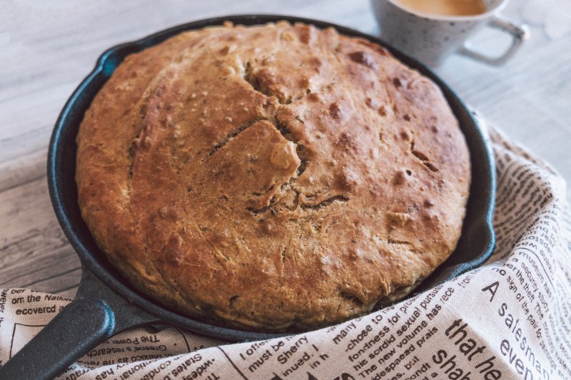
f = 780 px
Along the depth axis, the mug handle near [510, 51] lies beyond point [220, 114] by 19 cm.
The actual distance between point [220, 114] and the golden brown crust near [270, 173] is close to 5 cm.
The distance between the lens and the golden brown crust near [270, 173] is 42 cm.
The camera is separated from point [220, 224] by 41 cm.
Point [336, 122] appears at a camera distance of 44 cm.
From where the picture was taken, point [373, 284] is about 41 cm away.
